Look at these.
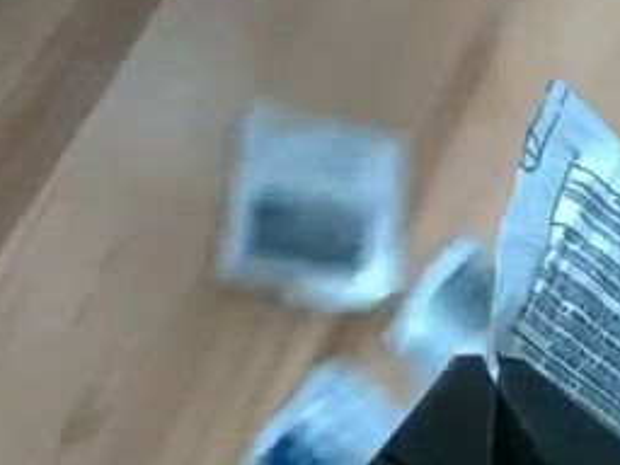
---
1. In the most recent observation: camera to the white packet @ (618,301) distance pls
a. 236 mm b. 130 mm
b
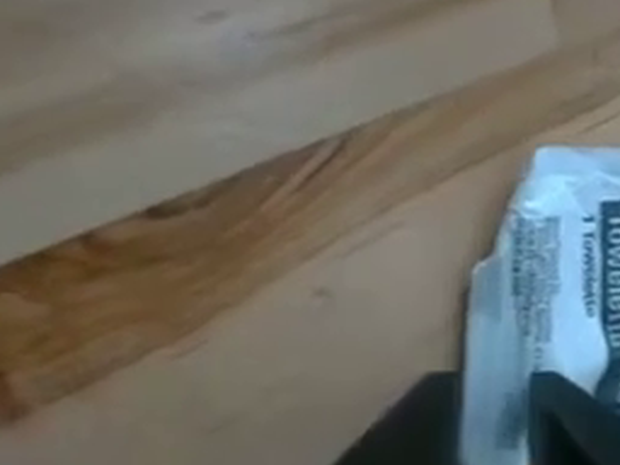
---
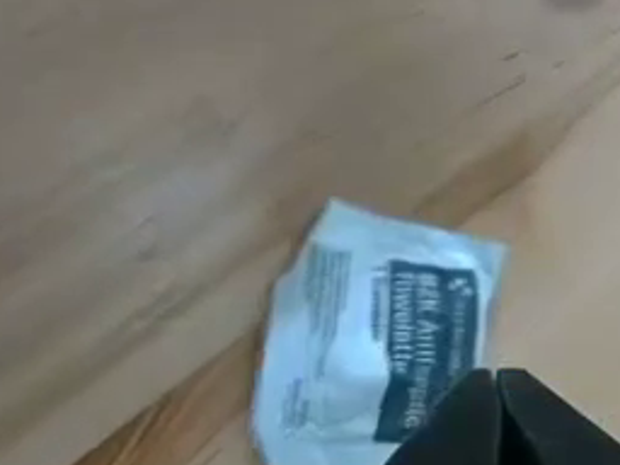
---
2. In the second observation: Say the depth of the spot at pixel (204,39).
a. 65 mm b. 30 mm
a
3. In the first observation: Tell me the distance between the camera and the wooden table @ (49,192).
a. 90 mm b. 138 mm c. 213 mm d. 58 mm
c
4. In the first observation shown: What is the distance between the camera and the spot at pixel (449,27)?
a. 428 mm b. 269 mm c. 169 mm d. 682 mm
b
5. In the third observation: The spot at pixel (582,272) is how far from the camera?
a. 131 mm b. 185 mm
b
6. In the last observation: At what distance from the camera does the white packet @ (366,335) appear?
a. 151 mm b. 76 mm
a
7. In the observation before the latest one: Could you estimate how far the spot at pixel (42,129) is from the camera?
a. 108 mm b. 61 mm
b
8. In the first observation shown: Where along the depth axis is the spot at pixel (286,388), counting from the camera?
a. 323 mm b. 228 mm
b
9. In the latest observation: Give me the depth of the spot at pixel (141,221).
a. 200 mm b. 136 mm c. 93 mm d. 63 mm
b
